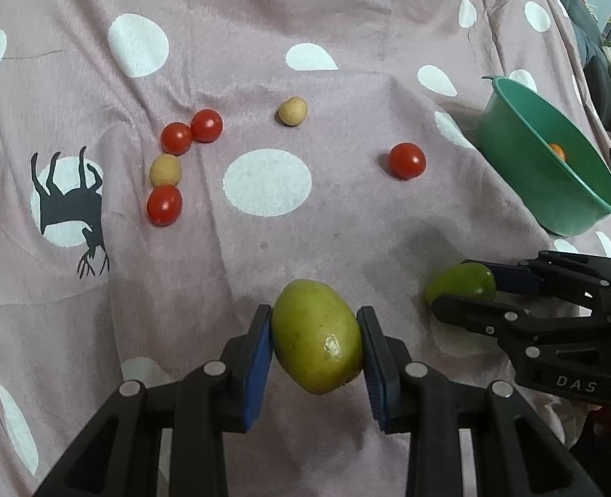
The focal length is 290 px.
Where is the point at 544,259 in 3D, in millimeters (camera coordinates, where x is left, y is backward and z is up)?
(-166, -152, -9)

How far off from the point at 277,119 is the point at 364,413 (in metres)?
0.25

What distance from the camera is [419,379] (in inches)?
2.82

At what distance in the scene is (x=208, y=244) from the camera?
183 mm

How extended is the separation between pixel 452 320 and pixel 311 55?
0.31m

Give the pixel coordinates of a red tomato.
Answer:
[407, 161]

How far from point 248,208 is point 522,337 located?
0.19m

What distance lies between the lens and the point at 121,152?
0.556 ft

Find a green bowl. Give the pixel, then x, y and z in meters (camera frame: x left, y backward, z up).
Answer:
(550, 197), at (-0.216, -0.185, 0.044)

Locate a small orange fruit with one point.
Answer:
(556,150)

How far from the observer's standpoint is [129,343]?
0.380 feet

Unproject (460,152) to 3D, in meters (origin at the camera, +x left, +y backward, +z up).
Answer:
(-0.136, -0.220, 0.085)

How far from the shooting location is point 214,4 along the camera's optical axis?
211 mm

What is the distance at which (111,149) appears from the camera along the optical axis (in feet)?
0.55

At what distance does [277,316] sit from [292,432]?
0.06 m

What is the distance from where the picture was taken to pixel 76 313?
14.3cm

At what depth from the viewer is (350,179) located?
224mm

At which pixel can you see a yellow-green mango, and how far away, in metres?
(317, 341), 0.094 metres

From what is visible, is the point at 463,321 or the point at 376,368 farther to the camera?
the point at 463,321

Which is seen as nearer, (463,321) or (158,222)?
(463,321)

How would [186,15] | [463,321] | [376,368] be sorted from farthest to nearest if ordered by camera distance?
[186,15]
[463,321]
[376,368]
